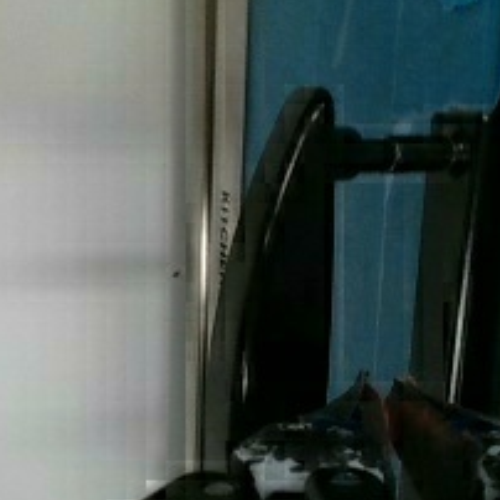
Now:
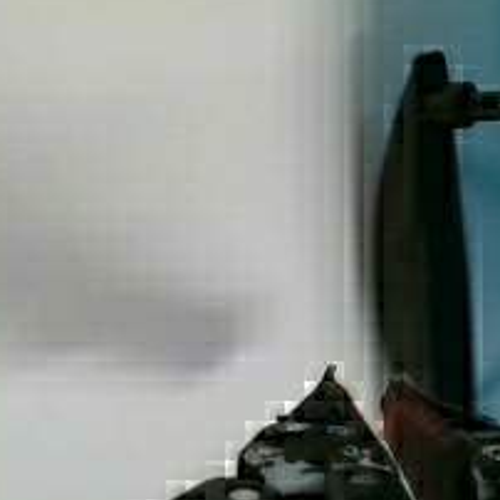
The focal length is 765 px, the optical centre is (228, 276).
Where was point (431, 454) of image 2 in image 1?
on the gripper
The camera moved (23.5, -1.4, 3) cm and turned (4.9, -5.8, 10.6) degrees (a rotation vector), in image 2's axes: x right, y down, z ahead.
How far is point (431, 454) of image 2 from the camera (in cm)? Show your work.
In image 1: it moves with the camera, so can't triangulate
Depth by eye: about 13.6 cm
